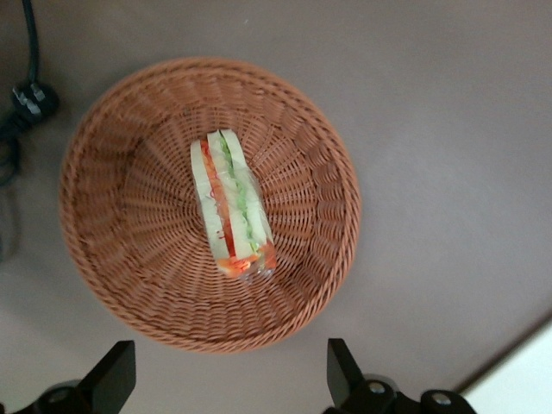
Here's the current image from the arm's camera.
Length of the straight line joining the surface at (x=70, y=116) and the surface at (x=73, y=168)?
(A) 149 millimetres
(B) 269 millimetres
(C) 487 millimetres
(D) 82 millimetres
D

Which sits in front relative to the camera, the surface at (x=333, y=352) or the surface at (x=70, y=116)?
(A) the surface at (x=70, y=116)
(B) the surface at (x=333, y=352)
B

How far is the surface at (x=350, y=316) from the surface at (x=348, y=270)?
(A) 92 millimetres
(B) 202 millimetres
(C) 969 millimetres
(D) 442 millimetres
A

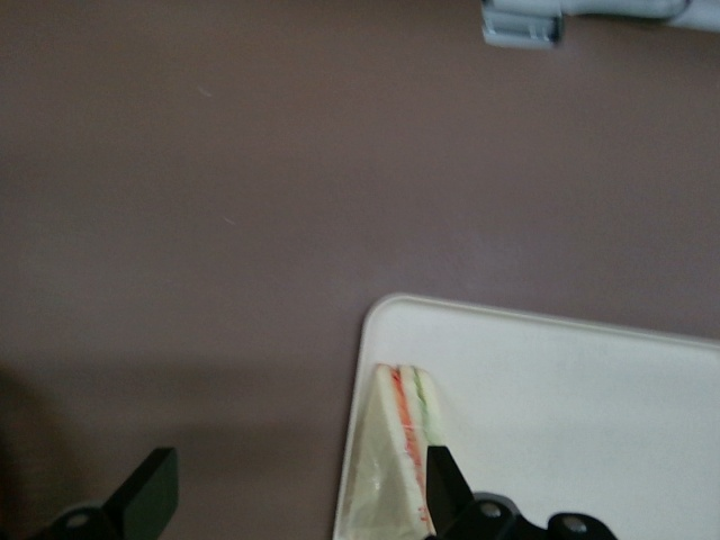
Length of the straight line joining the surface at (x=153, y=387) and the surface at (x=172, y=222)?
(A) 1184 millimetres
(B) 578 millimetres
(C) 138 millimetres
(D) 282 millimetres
C

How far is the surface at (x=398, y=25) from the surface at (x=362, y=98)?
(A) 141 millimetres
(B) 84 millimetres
B

